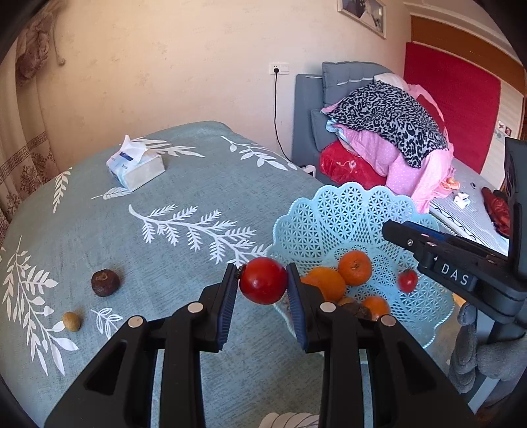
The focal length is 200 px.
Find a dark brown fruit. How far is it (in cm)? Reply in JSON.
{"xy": [105, 282], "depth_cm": 18.3}
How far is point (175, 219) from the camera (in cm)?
29.0
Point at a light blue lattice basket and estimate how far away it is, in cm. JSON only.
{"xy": [349, 211], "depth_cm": 25.5}
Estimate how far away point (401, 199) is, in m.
0.22
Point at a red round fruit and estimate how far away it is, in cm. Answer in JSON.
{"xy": [263, 285], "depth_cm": 10.6}
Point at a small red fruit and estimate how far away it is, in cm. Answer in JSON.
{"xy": [407, 280], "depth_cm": 17.1}
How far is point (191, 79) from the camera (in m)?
0.92
